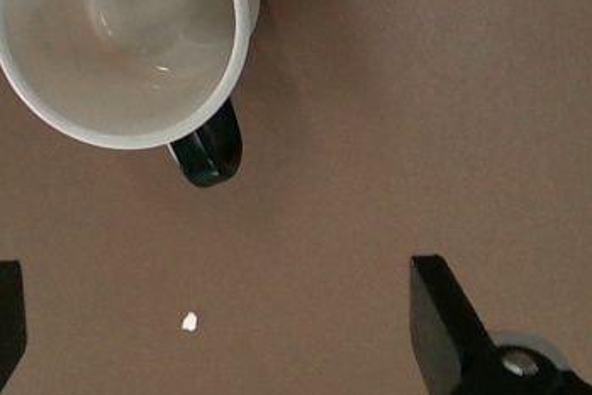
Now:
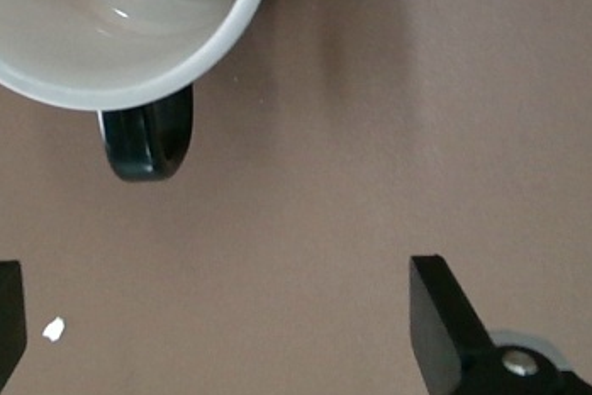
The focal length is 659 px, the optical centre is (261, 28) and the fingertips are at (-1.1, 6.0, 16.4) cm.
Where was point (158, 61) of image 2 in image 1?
[198, 95]
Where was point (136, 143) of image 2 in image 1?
[200, 157]
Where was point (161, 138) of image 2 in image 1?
[218, 149]
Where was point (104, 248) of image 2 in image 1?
[206, 247]
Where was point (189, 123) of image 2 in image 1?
[237, 132]
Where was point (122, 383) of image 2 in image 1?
[254, 349]
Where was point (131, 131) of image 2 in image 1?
[193, 150]
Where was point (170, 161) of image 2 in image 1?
[230, 164]
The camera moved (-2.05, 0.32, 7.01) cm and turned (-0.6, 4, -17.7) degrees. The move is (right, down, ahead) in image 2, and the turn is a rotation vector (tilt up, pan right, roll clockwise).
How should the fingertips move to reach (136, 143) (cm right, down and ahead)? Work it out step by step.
Same point in image 1: (200, 157)
Lens distortion: small
With the camera's turn undone = (200, 157) rotated by (0.6, -4, 17.7) degrees = (118, 119)
Parallax in y = 119 − 143 = -24 px
Pixels from centre = 119 − 28 = 91 px
Depth = (focal length × move down − pixels from centre × move ahead) ÷ parallax = (659 × 0.32 − 91 × 7.01) ÷ (-24) = (210.88 − 637.91) ÷ (-24) = -427.03 ÷ (-24) = 17.8 cm
Right of the camera = (x − centre x) × depth ÷ focal length = (136 − 261) × 17.8 ÷ 659 = -3.4 cm
Down from the camera = (y − centre y) × depth ÷ focal length = (143 − 28) × 17.8 ÷ 659 = 3.1 cm
From the fingertips = (right, down, depth) − fingertips = (-3.4, 3.1, 17.8) − (-1.1, 6.0, 16.4) = (-2.3, -2.9, 1.4) cm
Between the fingers? no
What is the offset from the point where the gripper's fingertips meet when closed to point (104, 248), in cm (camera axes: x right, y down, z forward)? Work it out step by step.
Same point in image 1: (206, 247)
Lens distortion: small
With the camera's turn undone = (206, 247) rotated by (0.6, -4, 17.7) degrees = (97, 208)
Parallax in y = 208 − 248 = -40 px
Pixels from centre = 208 − 28 = 180 px
Depth = (focal length × move down − pixels from centre × move ahead) ÷ parallax = (659 × 0.32 − 180 × 7.01) ÷ (-40) = (210.88 − 1261.8) ÷ (-40) = -1050.92 ÷ (-40) = 26.3 cm
Right of the camera = (x − centre x) × depth ÷ focal length = (104 − 261) × 26.3 ÷ 659 = -6.3 cm
Down from the camera = (y − centre y) × depth ÷ focal length = (248 − 28) × 26.3 ÷ 659 = 8.8 cm
From the fingertips = (right, down, depth) − fingertips = (-6.3, 8.8, 26.3) − (-1.1, 6.0, 16.4) = (-5.2, 2.8, 9.9) cm
Between the fingers? no
